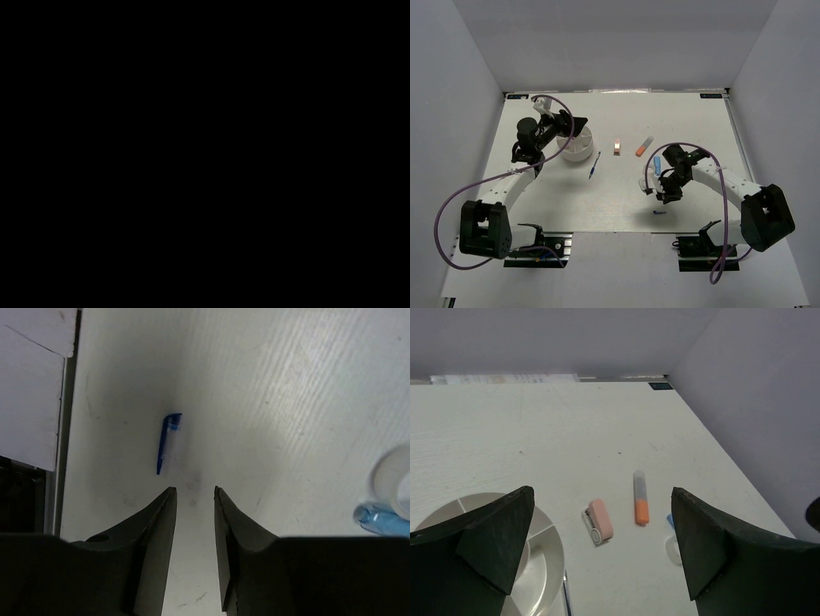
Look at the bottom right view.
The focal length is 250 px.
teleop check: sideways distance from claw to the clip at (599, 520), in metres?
left: 0.011 metres
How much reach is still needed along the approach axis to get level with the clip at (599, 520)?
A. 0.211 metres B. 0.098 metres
B
